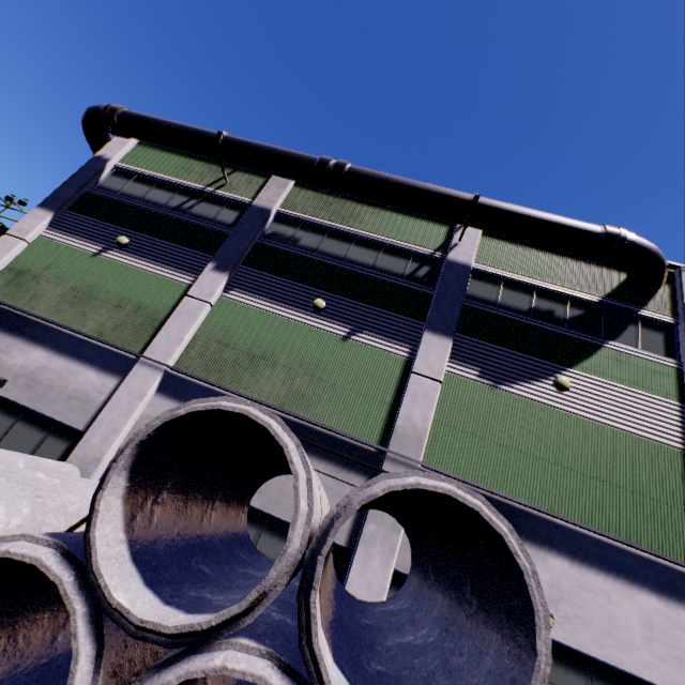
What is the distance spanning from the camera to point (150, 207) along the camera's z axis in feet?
46.1

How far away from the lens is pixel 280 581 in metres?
2.92

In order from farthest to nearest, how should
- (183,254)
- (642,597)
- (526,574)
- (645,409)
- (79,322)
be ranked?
(183,254) → (79,322) → (645,409) → (642,597) → (526,574)

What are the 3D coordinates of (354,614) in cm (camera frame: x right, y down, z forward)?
(20, 446, 561)

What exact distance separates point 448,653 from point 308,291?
1011 centimetres

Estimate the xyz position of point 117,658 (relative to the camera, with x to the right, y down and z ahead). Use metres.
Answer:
(-1.87, 2.63, 2.85)

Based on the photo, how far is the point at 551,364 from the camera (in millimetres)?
10828

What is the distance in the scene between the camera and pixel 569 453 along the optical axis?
9.56 m

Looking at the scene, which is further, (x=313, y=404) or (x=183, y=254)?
(x=183, y=254)

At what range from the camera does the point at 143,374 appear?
10398mm

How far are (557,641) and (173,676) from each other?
904cm

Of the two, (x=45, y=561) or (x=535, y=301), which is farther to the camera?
(x=535, y=301)

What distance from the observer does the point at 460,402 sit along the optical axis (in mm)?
10234

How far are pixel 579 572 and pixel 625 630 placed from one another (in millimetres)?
1311

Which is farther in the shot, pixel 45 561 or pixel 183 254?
pixel 183 254

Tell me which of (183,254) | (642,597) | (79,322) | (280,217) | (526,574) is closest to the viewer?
(526,574)

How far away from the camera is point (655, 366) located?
10805 millimetres

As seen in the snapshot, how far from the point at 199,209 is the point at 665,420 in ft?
58.1

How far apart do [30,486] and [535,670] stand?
6.35 meters

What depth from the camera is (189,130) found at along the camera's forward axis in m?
13.6

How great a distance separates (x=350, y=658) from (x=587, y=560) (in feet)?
25.9

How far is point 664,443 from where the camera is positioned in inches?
382

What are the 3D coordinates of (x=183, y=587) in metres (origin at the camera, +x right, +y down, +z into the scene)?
(-1.71, 2.64, 3.69)
